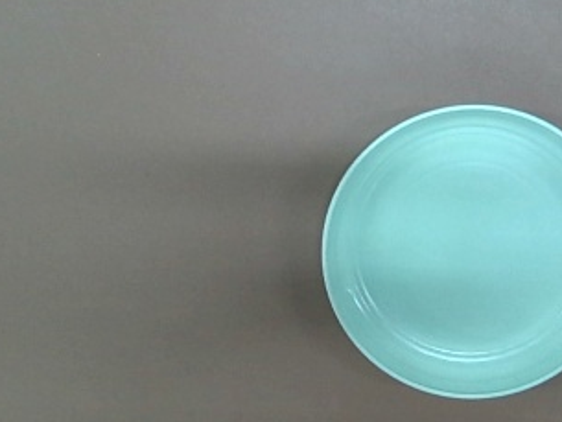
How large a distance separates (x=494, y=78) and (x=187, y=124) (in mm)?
207

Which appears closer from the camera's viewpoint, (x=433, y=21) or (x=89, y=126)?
(x=433, y=21)

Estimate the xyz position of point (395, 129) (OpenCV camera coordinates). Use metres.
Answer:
(0.073, -0.051, 0.446)

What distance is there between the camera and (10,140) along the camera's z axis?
518 mm

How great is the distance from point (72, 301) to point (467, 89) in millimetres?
311

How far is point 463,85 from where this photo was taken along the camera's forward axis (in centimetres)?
45.5

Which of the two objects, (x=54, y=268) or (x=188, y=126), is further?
(x=54, y=268)

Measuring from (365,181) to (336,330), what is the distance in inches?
4.36

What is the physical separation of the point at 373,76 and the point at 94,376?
29.1 cm

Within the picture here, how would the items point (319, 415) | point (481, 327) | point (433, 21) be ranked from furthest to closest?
point (319, 415) → point (481, 327) → point (433, 21)

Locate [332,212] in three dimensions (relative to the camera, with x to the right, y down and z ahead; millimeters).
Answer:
(34, 1, 464)

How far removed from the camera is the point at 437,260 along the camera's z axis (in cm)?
47.7

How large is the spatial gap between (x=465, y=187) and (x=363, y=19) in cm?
12.9

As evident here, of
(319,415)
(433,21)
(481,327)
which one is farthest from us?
(319,415)

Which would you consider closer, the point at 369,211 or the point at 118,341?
the point at 369,211

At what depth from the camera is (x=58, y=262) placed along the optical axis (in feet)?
1.736

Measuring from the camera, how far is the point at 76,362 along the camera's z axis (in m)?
0.541

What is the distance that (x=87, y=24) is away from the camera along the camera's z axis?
49.2 centimetres

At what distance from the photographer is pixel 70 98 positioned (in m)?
0.504

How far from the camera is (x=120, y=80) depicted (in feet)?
1.626

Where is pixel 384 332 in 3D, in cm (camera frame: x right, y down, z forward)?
(7.1, 8.3, 48.6)

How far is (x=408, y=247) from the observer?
479mm

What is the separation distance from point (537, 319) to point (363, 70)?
0.205 meters
